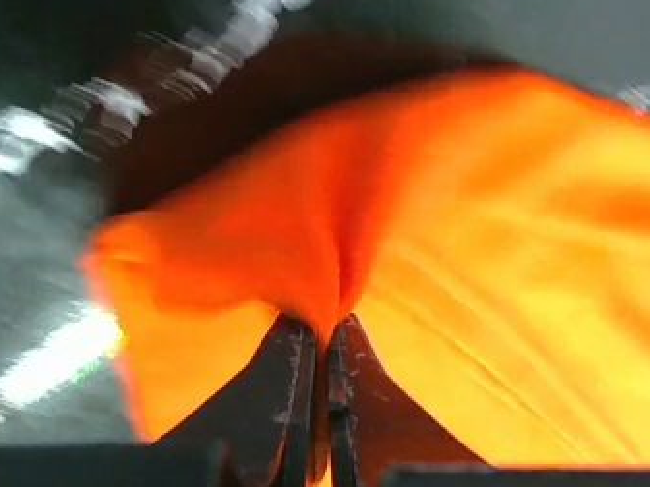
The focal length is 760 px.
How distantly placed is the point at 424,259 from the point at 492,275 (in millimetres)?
26

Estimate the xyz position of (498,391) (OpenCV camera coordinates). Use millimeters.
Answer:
(58, 49, 253)

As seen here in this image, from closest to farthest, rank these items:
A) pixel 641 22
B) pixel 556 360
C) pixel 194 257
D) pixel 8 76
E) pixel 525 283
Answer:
pixel 8 76, pixel 194 257, pixel 641 22, pixel 525 283, pixel 556 360

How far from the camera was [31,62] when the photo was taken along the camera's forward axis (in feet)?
0.49

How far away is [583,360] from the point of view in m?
0.27

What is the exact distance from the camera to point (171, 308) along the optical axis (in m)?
0.17

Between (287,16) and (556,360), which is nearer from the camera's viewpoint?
(287,16)

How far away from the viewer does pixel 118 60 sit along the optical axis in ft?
0.51

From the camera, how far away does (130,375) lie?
0.647 feet

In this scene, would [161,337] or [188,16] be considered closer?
[188,16]

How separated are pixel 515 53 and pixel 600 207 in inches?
2.45

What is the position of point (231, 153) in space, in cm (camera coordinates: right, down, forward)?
(-2.2, -2.1, 17.7)

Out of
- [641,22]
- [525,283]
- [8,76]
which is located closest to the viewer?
[8,76]

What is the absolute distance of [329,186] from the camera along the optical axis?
172 mm

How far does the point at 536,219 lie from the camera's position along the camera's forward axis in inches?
8.68

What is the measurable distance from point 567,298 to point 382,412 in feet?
0.54

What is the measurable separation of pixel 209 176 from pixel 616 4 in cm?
11.8

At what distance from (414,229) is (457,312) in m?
0.04

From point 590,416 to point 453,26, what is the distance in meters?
0.17

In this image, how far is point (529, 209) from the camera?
217 millimetres

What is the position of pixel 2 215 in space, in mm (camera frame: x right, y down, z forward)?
(-70, -6, 163)

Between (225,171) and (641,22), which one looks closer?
(225,171)

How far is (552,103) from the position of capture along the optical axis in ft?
0.67
